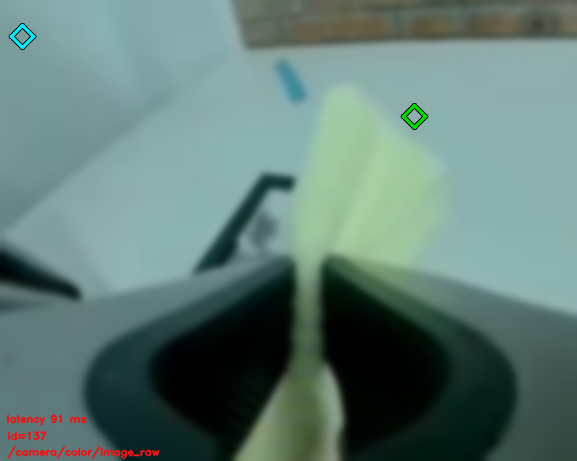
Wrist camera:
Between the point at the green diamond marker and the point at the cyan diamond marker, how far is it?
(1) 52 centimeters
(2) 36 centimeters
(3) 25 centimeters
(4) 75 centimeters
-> 1
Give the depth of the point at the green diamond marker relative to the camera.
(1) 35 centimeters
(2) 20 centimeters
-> 1
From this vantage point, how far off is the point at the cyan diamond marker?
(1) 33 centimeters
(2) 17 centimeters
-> 1
